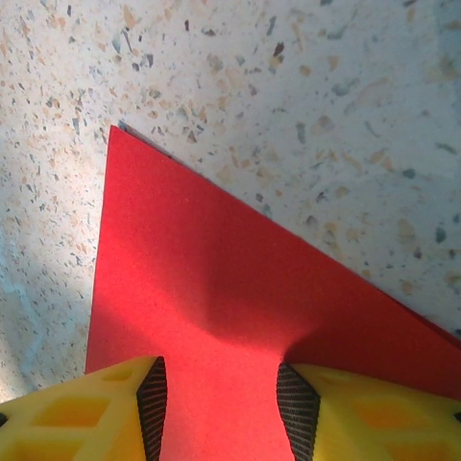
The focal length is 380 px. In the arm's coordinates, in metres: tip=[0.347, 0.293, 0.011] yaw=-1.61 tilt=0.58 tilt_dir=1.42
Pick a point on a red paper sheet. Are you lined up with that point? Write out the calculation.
Red paper sheet: pixel (204, 285)
Going straight down, the gripper lands at: (239, 361)
Gap right in the image ≈ -0.011 m
Gap up in the image ≈ 0.019 m
Image right, in the arm's axes = (cos(yaw), sin(yaw)) = (cos(-1.61), sin(-1.61)) = (-0.039, -0.999)
Image up, in the arm's axes = (-sin(yaw), cos(yaw)) = (0.999, -0.039)
Move = gap right × image right + gap up × image up = -0.011 × (-0.039, -0.999) + 0.019 × (0.999, -0.039) = (0.019, 0.010) m
New position = tip + move = (0.347, 0.293) + (0.019, 0.010) = (0.366, 0.303) m
Length of the move = √(0.019² + 0.010²) = 0.021 m
Lined up (within 0.02 m)? 0.021 ≥ 0.02, so no
